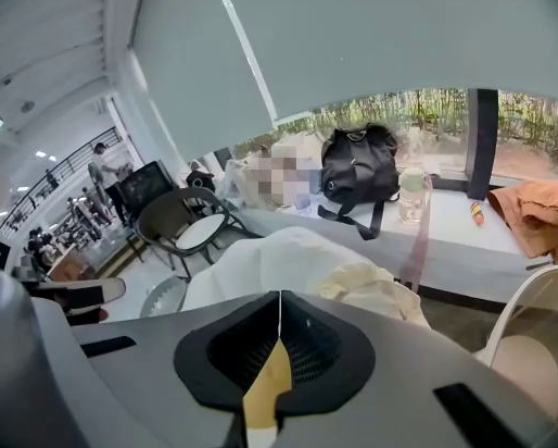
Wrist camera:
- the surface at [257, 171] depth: 30.1 inches
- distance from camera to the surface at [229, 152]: 53.7 inches
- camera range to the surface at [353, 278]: 12.2 inches
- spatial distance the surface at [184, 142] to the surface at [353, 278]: 76.6 inches
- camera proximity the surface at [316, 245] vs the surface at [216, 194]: the surface at [316, 245]
